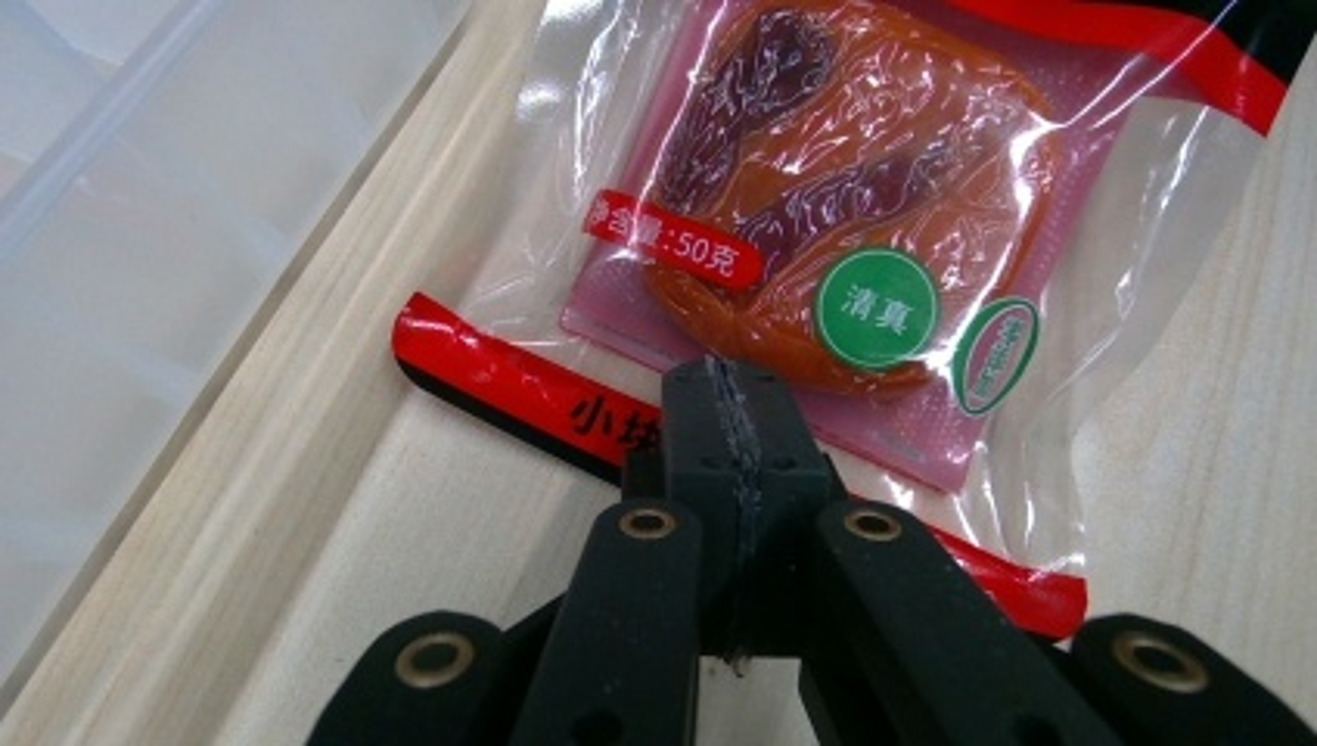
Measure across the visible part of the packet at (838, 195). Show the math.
Physical size ≈ 13.1 cm
Opposite edges: (529, 74), (1162, 323)
Size in the image = sqrt((1162 - 529)^2 + (323 - 74)^2) = 680 px
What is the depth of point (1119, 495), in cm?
11.1
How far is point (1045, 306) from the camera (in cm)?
12.2
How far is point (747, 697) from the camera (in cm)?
9.5
